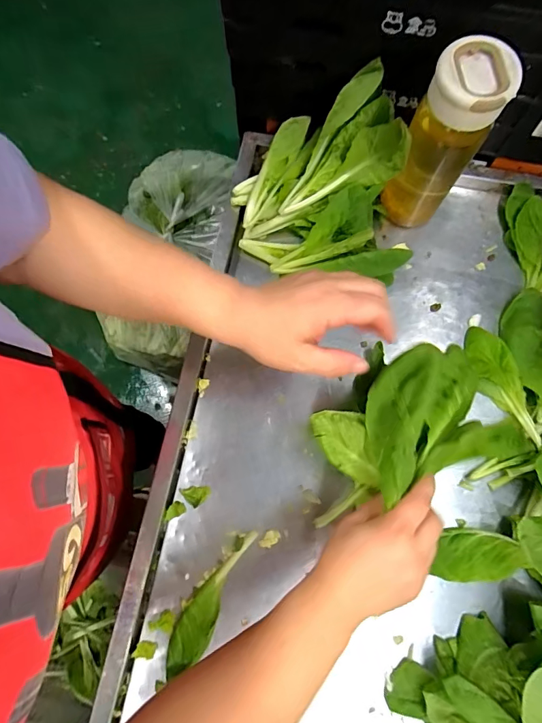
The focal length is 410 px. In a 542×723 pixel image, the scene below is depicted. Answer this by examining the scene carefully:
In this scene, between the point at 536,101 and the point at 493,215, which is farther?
the point at 493,215

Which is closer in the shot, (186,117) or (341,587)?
(341,587)

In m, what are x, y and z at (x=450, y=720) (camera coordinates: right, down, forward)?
(0.172, 0.345, 0.398)

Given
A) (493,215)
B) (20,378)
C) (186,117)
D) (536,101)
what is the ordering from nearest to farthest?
(20,378) < (536,101) < (493,215) < (186,117)

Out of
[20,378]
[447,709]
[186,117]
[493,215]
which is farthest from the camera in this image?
[186,117]

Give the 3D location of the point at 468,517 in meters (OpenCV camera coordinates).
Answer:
(0.219, 0.174, 0.461)

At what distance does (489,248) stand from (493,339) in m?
0.13

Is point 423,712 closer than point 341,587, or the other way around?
point 341,587

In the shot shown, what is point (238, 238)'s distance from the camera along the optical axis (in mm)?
526

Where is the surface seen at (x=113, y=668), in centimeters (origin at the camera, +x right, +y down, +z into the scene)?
(-15.1, 29.5, 39.7)

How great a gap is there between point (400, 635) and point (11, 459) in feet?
1.41

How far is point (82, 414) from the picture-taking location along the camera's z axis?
0.45m

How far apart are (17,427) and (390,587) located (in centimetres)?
29.3

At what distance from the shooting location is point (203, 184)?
1.17 metres

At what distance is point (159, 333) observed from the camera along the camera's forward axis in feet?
3.65

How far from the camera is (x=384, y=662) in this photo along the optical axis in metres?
0.43

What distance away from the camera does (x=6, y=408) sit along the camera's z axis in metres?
0.21

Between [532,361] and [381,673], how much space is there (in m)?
0.38

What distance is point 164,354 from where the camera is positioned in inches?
44.73

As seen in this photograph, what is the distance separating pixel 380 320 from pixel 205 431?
10.13 inches

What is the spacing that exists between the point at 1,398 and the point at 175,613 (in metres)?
0.34

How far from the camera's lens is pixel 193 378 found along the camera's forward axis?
0.48 metres

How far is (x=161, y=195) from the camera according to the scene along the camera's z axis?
1.18 metres
